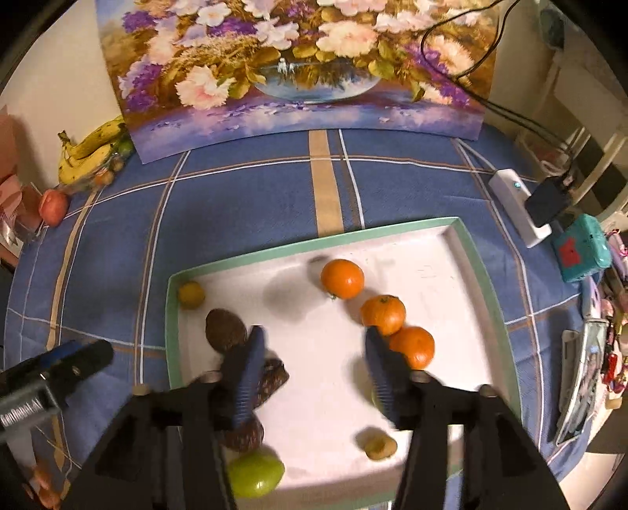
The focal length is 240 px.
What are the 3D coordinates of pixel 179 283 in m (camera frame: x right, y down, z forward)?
(-0.125, 0.013, 0.201)

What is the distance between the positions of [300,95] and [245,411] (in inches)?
13.64

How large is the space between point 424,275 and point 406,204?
85 mm

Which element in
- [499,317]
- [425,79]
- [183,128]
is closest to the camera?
[499,317]

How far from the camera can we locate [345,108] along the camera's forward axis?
28.4cm

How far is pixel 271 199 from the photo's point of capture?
0.256 metres

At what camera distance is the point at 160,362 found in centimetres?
19.2

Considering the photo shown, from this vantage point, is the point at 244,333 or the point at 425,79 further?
the point at 425,79

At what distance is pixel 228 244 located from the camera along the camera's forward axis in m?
0.237

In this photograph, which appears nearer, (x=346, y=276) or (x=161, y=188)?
(x=346, y=276)

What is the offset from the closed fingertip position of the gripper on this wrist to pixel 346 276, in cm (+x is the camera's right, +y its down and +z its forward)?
(2.5, -3.1, 5.9)

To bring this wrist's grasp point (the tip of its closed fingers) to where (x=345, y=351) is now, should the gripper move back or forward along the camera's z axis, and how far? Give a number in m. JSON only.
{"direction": "forward", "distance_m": 0.064}

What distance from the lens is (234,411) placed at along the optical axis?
63 mm

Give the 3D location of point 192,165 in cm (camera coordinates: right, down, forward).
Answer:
(-17.4, -15.0, 29.5)

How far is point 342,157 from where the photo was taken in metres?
0.281

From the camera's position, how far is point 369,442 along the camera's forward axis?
0.506 feet

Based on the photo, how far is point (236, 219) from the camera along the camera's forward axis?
24.8 cm

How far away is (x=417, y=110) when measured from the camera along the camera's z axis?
0.915ft

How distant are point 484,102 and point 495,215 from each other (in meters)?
0.152

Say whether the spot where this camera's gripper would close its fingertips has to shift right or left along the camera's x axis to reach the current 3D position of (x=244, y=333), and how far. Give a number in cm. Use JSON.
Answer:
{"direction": "left", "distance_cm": 5.6}

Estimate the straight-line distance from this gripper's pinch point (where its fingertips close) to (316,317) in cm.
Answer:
7.7

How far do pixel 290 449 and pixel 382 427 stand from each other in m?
0.080

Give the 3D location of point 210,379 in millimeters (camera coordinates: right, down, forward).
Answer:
(-36, 39, 73)

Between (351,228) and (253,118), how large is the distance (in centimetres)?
22.1

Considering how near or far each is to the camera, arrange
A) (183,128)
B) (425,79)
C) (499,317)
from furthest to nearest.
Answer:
(183,128) > (425,79) > (499,317)

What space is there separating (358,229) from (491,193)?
224mm

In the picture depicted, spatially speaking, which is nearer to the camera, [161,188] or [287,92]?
[287,92]
